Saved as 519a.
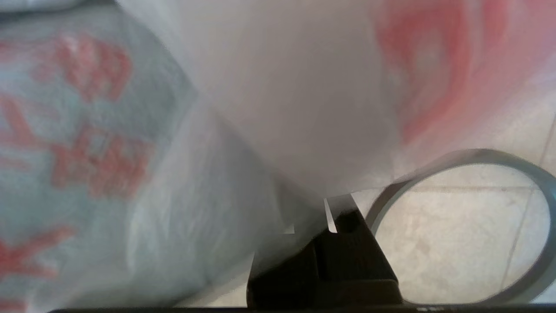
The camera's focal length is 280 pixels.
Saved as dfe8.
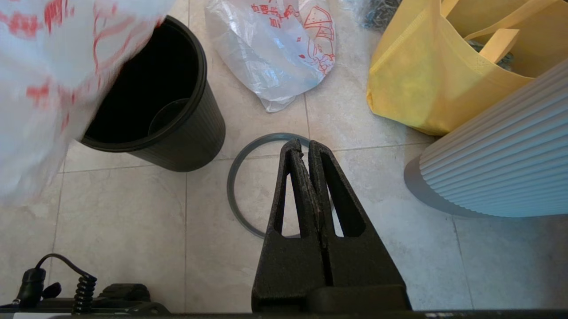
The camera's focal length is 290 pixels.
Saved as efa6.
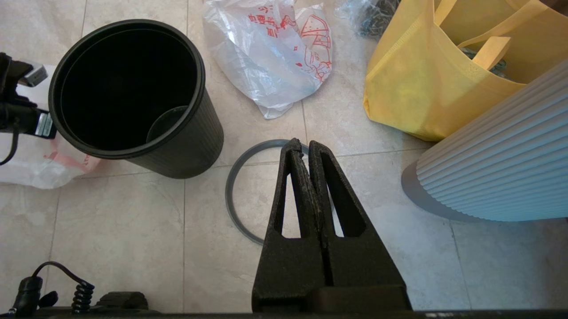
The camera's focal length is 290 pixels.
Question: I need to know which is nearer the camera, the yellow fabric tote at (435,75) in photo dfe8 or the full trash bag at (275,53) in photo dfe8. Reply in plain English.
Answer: It looks like the yellow fabric tote is nearer.

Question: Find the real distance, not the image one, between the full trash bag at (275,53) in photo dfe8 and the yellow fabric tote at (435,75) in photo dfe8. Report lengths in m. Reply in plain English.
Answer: Roughly 0.318 m in a straight line.

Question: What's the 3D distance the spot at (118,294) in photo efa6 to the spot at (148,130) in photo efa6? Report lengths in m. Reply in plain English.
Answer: Straight line: 0.362 m.

